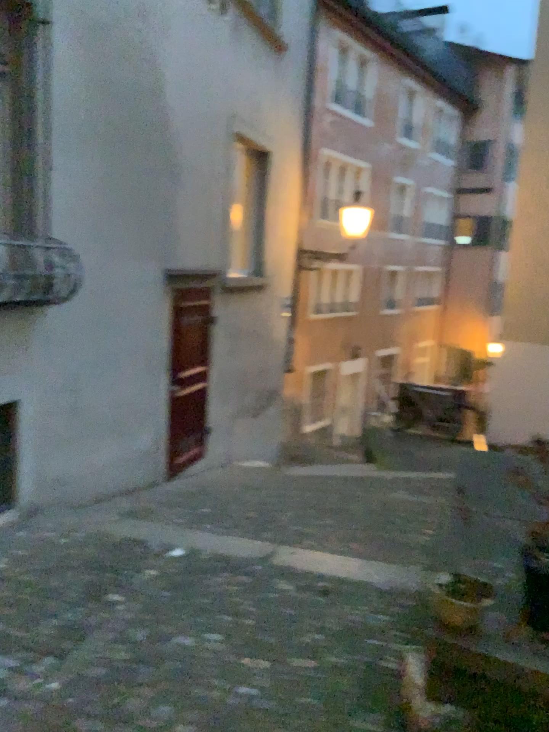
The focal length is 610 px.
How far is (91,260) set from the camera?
4.38 meters

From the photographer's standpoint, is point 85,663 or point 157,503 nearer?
point 85,663

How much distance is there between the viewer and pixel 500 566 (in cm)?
206

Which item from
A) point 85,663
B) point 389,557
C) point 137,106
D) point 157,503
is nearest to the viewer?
point 85,663

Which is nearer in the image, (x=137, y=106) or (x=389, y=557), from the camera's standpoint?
(x=389, y=557)

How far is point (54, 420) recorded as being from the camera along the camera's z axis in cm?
437

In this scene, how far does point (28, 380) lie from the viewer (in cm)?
419

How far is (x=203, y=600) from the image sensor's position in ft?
9.98

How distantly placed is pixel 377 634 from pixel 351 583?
685mm

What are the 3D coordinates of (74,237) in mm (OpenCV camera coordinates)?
(-1366, -828, 4207)

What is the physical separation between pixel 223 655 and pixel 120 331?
2878mm

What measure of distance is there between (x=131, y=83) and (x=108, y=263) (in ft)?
4.27

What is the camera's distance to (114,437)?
15.9 ft

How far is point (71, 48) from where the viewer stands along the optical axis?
3.91m

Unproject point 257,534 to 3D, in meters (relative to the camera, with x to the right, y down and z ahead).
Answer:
(-0.12, 1.28, 4.44)

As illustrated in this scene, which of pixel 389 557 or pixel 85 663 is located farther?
pixel 389 557

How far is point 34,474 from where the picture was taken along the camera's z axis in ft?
14.1

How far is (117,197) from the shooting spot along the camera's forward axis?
4.48m

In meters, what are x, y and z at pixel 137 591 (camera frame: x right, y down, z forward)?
(-0.68, 1.17, 3.07)

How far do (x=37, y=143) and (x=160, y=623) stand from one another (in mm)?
2989

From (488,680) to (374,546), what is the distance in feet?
8.25

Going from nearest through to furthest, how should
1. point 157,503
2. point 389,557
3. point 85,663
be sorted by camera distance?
point 85,663 < point 389,557 < point 157,503

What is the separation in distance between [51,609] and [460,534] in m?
1.84
